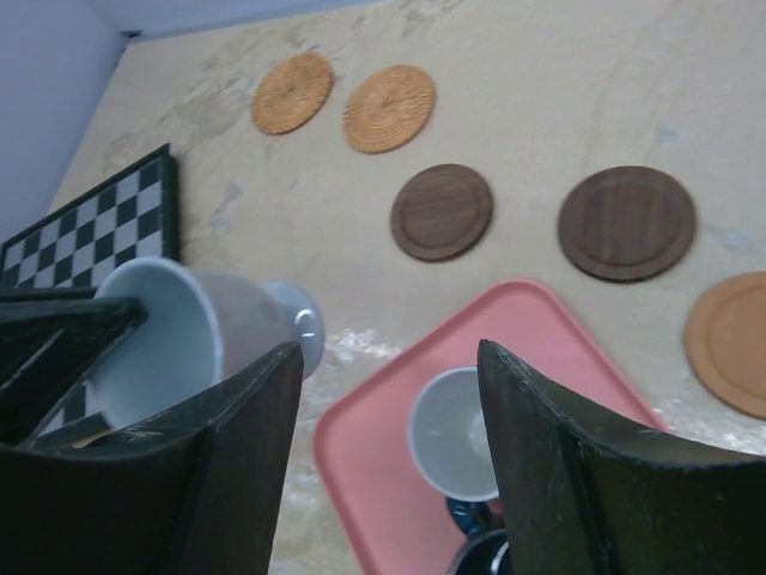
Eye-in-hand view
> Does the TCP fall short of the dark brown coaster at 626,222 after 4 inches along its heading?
yes
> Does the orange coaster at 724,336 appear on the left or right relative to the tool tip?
right
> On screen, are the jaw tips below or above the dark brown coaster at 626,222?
below
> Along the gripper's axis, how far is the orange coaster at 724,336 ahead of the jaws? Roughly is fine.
3 inches
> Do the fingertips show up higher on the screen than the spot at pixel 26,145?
no
